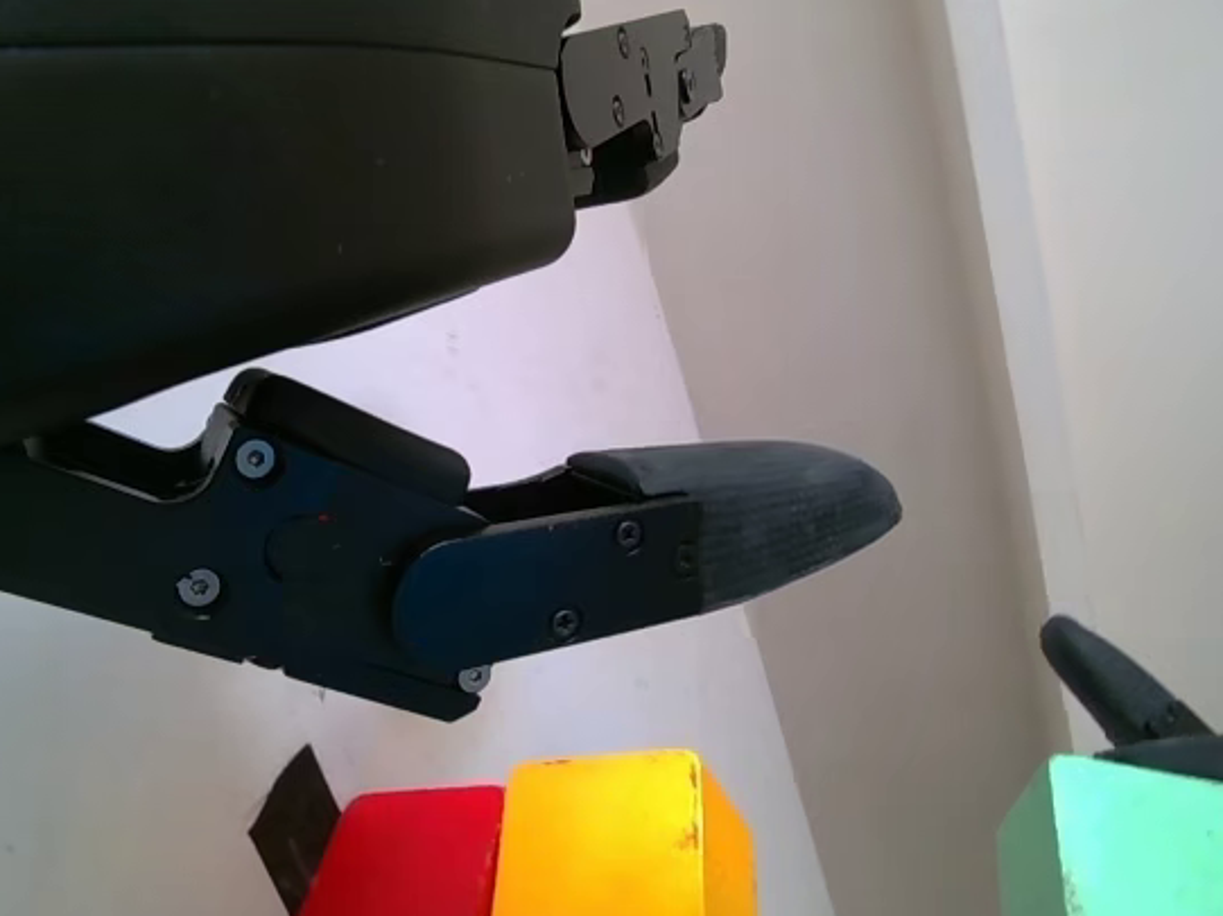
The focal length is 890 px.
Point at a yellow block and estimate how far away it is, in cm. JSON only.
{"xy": [627, 858], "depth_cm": 17.6}
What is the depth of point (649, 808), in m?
0.180
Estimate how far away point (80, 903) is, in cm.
15.4
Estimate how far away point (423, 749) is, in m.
0.243
